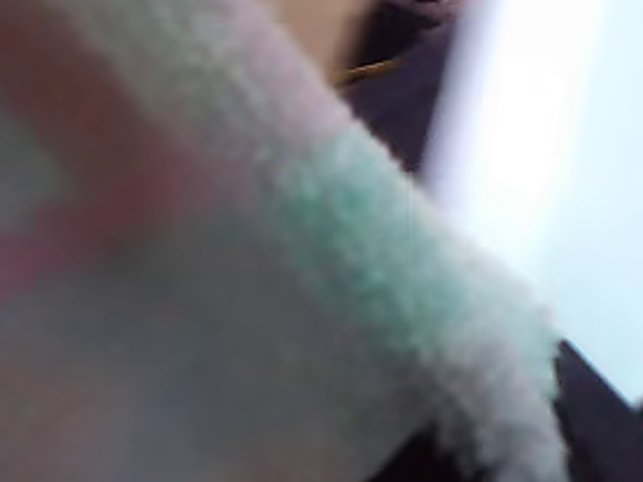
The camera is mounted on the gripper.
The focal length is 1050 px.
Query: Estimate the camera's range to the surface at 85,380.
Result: 0.187 m
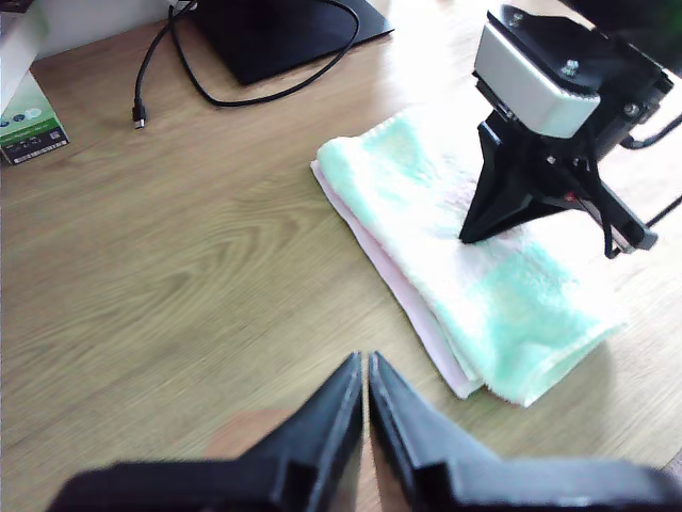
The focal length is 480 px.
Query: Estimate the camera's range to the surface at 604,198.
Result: 0.282 m
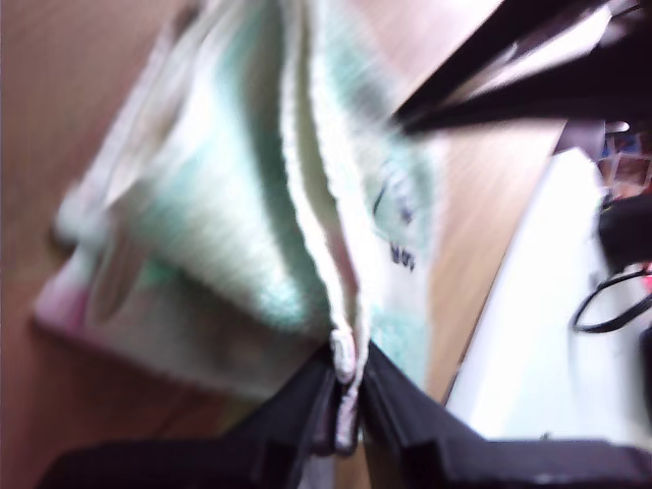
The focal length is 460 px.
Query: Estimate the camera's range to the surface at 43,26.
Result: 0.123 m
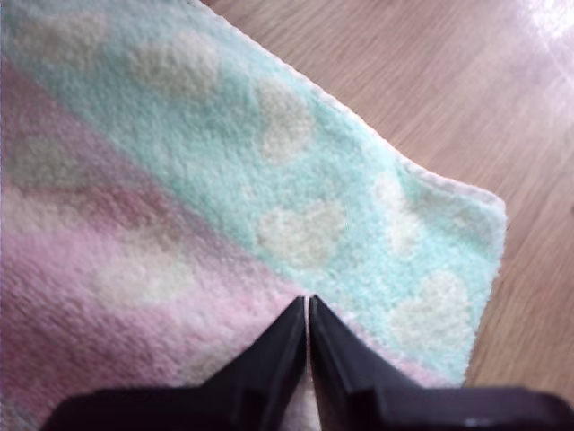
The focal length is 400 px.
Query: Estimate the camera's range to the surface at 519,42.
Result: 0.258 m
